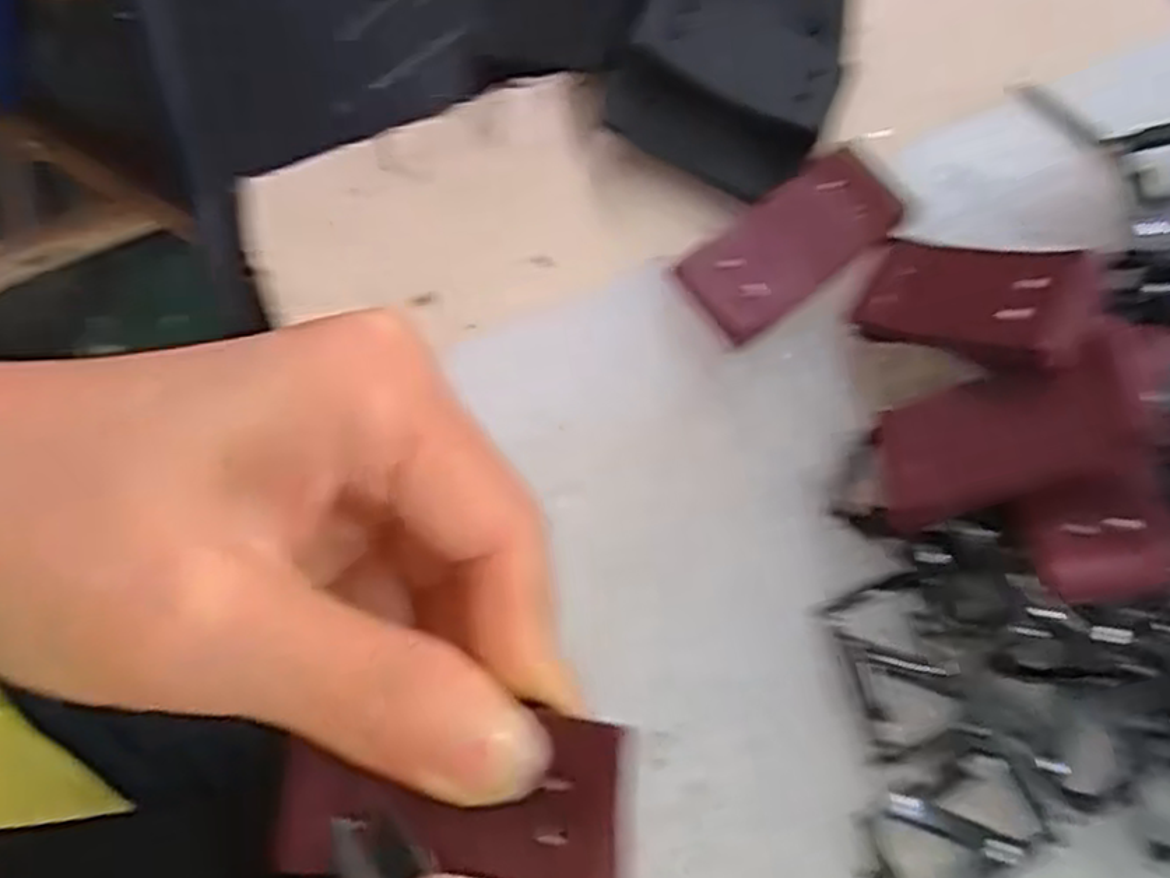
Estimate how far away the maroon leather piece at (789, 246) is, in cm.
26.0
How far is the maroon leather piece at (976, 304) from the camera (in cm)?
23.6
